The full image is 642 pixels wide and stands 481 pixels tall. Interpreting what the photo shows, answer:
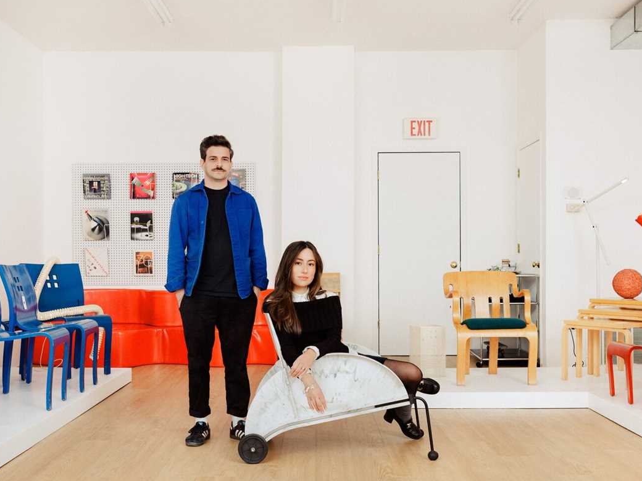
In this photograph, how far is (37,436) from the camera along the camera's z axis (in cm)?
327

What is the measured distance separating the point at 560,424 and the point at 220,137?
2.59 metres

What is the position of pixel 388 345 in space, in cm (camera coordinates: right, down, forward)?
(71, 110, 654)

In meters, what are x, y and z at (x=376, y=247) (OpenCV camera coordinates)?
(0.58, 0.08, 6.53)

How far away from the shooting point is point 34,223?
6325mm

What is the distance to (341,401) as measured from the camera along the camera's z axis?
9.87 feet

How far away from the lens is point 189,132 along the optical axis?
6572 mm

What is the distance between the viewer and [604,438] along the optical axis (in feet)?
11.2

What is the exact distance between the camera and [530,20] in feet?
19.0

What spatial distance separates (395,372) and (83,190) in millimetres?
4528

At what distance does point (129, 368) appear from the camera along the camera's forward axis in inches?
209

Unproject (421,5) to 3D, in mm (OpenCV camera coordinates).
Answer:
(868, -2020, 5429)

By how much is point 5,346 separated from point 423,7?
425 cm

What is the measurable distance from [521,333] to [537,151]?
2.24 meters

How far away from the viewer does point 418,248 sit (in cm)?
652

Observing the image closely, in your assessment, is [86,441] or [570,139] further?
[570,139]

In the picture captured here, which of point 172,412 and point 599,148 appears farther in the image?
point 599,148

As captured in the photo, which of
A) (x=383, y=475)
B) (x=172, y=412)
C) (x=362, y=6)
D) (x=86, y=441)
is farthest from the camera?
(x=362, y=6)

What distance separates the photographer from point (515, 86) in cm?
661

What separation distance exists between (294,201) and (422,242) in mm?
1414

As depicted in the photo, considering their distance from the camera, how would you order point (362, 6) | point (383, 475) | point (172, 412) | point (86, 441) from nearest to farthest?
point (383, 475)
point (86, 441)
point (172, 412)
point (362, 6)

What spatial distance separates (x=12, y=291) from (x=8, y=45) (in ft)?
9.84

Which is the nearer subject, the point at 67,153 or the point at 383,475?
the point at 383,475
